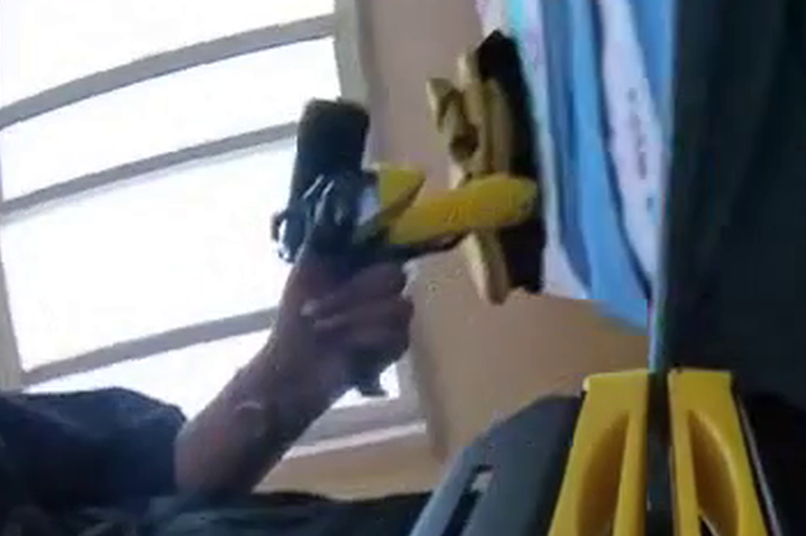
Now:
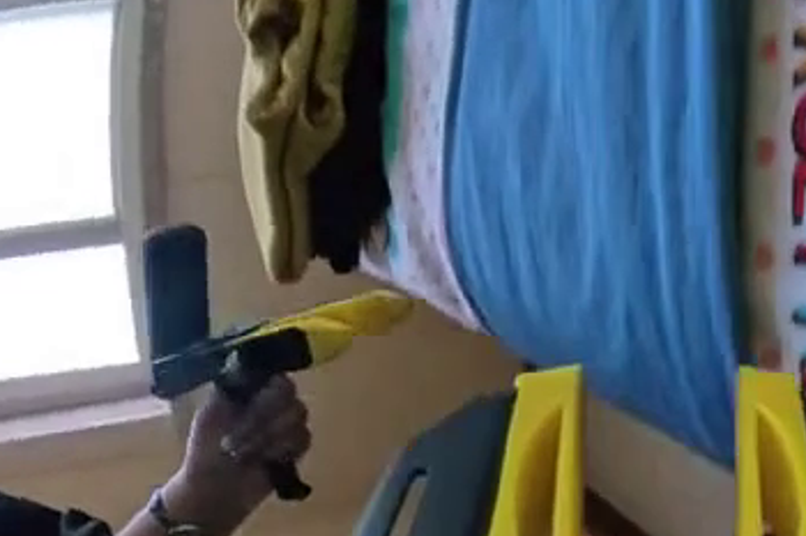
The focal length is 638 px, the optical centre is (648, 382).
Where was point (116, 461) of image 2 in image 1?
[372, 483]
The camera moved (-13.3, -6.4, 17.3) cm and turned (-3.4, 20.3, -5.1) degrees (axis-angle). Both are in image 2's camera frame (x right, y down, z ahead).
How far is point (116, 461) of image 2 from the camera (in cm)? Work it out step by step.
Match in image 1: (372, 483)
Lens distortion: too large to triangulate
Depth by eye ≈ 95.5 cm
